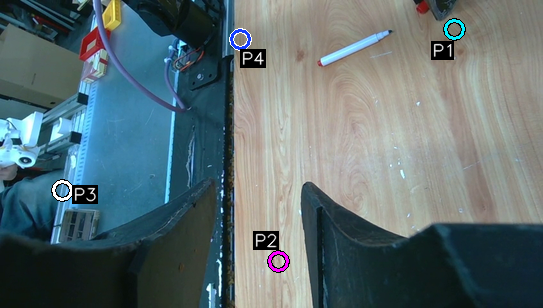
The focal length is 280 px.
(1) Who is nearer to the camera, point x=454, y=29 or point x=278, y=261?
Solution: Point x=454, y=29 is in front.
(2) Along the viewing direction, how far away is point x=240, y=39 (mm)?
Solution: About 437 millimeters.
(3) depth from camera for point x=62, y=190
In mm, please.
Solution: 706 millimeters from the camera.
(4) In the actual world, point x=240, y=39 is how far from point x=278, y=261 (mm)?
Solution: About 332 millimeters.
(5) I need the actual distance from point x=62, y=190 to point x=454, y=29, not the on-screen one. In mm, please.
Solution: 869 millimeters
